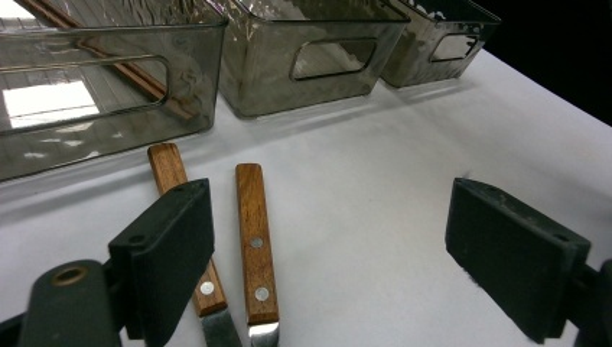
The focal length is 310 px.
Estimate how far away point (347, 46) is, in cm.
29.5
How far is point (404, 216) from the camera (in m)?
0.217
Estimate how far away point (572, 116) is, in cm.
43.8
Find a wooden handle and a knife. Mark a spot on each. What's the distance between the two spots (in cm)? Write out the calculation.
Wooden handle: at (257, 269), depth ≈ 14.2 cm
Knife: at (210, 300), depth ≈ 13.7 cm
Offset in the image plane ≈ 2.3 cm
Depth offset = 14.2 - 13.7 = 0.5 cm
Straight-line distance = sqrt(offset in the image plane^2 + depth offset^2) = sqrt(2.3^2 + 0.5^2) = 2.4 cm
